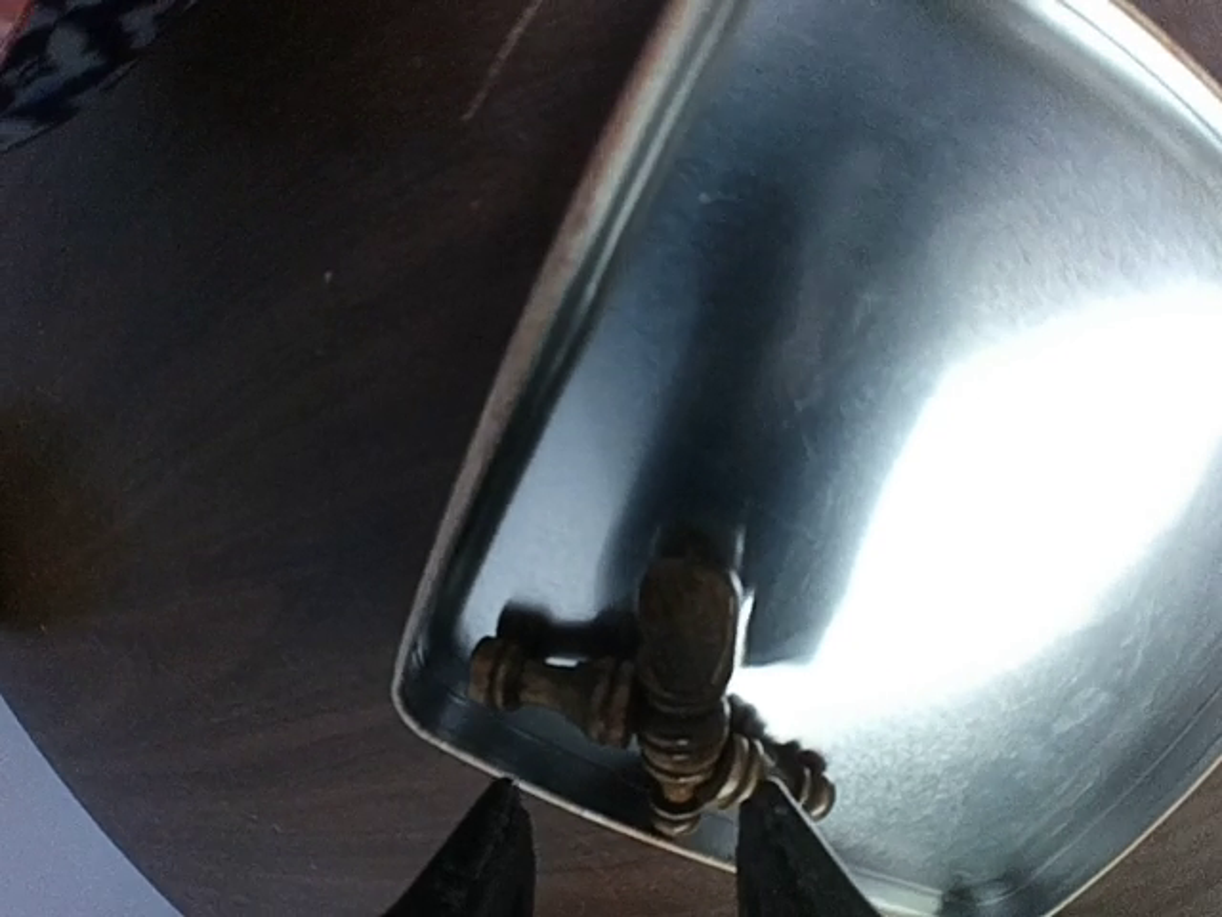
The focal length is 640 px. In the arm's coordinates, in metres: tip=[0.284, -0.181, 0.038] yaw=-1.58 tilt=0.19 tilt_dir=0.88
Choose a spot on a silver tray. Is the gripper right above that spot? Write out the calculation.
Silver tray: pixel (871, 316)
Where the gripper would land: (647, 756)
Offset right in the picture ≈ 0.032 m
Offset up in the picture ≈ 0.074 m
Picture right, in the arm's axes = (cos(yaw), sin(yaw)) = (cos(-1.58), sin(-1.58)) = (-0.009, -1.000)
Picture up, in the arm's axes = (-sin(yaw), cos(yaw)) = (1.000, -0.009)
Move = offset right × picture right + offset up × picture up = 0.032 × (-0.009, -1.000) + 0.074 × (1.000, -0.009) = (0.074, -0.033) m
Goal = tip + move = (0.284, -0.181) + (0.074, -0.033) = (0.358, -0.214) m
Distance to move = √(0.074² + (-0.033)²) = 0.081 m
Lined up (within 0.02 m)? 0.081 ≥ 0.02, so no
